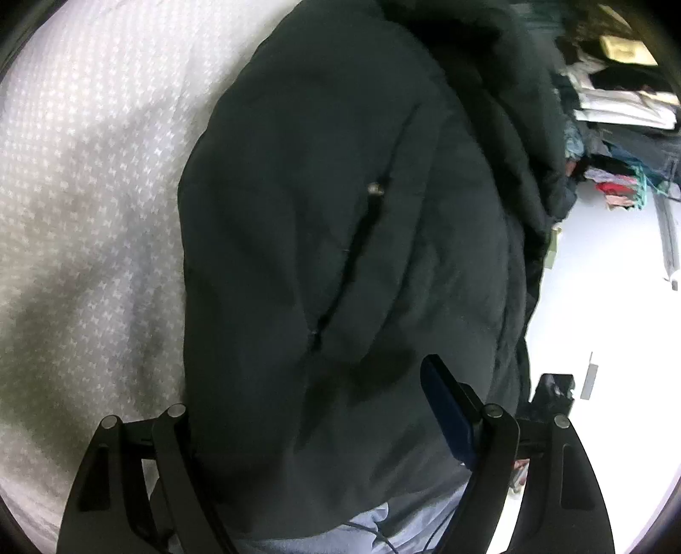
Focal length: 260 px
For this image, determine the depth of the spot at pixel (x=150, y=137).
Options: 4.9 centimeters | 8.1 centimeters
8.1 centimeters

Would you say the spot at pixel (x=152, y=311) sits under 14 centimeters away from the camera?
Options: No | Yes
Yes

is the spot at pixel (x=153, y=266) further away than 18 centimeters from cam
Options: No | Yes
No

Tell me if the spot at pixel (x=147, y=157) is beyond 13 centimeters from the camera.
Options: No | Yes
No

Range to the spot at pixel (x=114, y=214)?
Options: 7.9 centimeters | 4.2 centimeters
7.9 centimeters

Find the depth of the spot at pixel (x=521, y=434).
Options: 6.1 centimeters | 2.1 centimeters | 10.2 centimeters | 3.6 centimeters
6.1 centimeters

